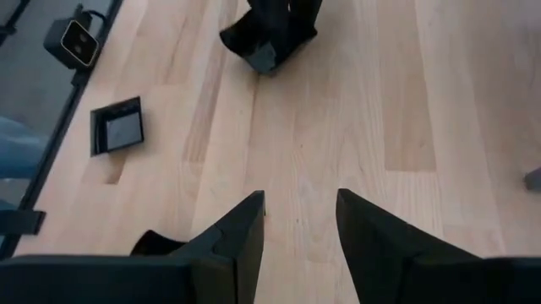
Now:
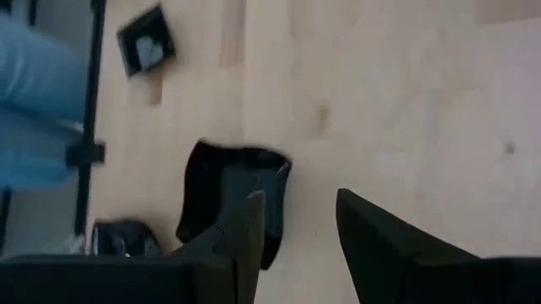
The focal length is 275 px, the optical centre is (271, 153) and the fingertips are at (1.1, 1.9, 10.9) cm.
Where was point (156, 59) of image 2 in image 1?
[123, 142]
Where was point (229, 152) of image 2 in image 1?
[175, 245]
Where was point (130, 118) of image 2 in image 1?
[81, 193]
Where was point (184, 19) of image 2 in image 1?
[159, 114]
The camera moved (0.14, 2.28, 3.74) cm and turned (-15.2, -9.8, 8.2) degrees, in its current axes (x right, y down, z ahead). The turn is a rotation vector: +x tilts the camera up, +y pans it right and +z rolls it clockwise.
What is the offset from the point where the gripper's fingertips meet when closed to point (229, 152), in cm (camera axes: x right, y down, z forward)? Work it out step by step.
Match in image 1: (175, 245)
Lens distortion: small
Corrected for the turn = (175, 245) rotated by (15.2, 9.8, -8.2) degrees = (237, 175)
Parallax in y = 175 − 152 = 23 px
Pixels from centre = 175 − 153 = 22 px
Depth = (focal length × move down − pixels from centre × move ahead) / parallax = (275 × 2.28 − 22 × 3.74) / 23 = (627 − 82.28) / 23 = 544.72 / 23 = 23.7 cm
Right of the camera = (x − centre x) × depth / focal length = (229 − 271) × 23.7 / 275 = -3.6 cm
Down from the camera = (y − centre y) × depth / focal length = (152 − 153) × 23.7 / 275 = -0.1 cm
Offset = (right, down, depth) − fingertips = (-3.6, -0.1, 23.7) − (1.1, 1.9, 10.9) = (-4.7, -2.0, 12.8) cm
Is that point where the fingertips would close? no
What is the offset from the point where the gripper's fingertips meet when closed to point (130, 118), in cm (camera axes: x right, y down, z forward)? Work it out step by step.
Match in image 1: (81, 193)
Lens distortion: small
Corrected for the turn = (81, 193) rotated by (15.2, 9.8, -8.2) degrees = (147, 140)
Parallax in y = 140 − 118 = 22 px
Pixels from centre = 140 − 153 = -13 px
Depth = (focal length × move down − pixels from centre × move ahead) / parallax = (275 × 2.28 − (-13) × 3.74) / 22 = (627 − (-48.62)) / 22 = 675.62 / 22 = 30.7 cm
Right of the camera ≈ -15.9 cm
Down from the camera ≈ -3.9 cm
Offset = (right, down, depth) − fingertips = (-15.9, -3.9, 30.7) − (1.1, 1.9, 10.9) = (-17.0, -5.8, 19.8) cm
Is that point where the fingertips would close? no
